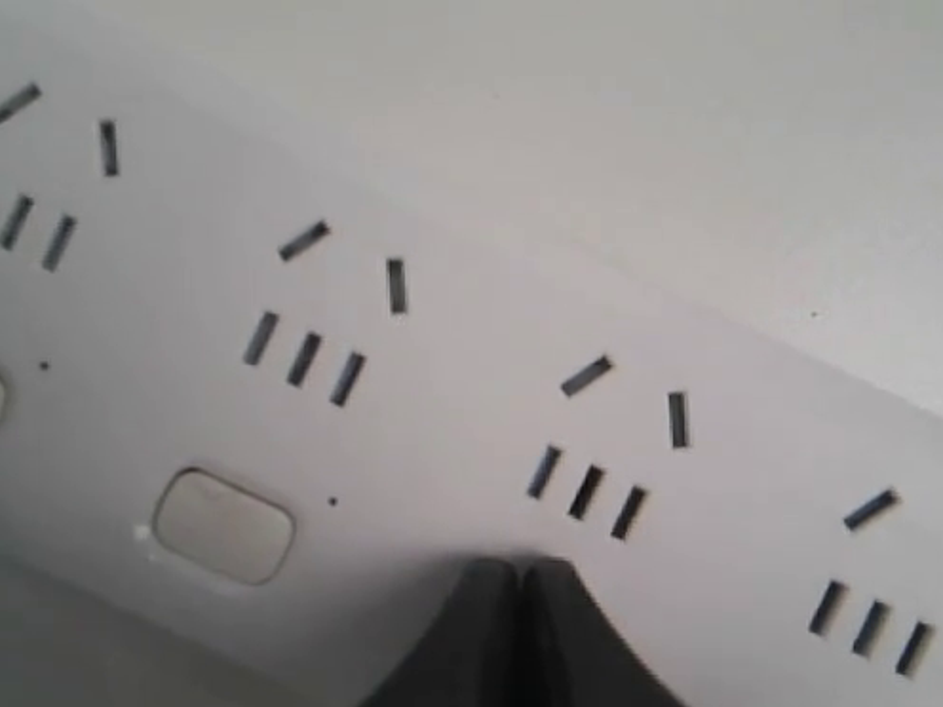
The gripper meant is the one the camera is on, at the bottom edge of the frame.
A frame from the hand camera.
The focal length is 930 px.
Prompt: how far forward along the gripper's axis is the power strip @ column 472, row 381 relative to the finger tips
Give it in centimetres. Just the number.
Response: 2.1

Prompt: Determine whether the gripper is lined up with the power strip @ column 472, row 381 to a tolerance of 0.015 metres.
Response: no

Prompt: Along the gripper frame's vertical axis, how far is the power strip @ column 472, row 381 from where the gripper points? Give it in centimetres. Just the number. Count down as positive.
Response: -3.3

